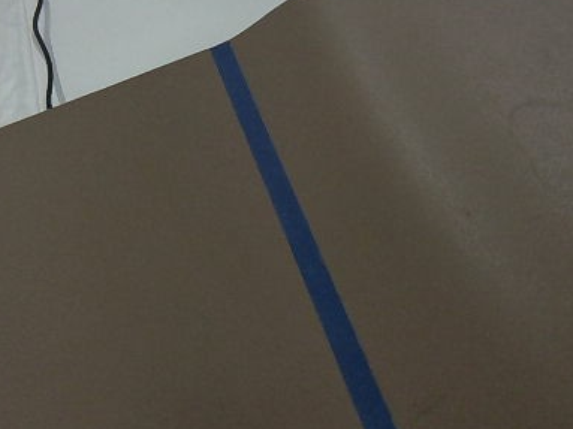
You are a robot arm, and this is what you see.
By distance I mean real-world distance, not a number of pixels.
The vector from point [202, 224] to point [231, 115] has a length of 5.7 centimetres.
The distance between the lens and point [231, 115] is 31.5 centimetres.
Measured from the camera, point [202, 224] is 28.9 centimetres away.
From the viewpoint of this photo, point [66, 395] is 26.3 centimetres away.
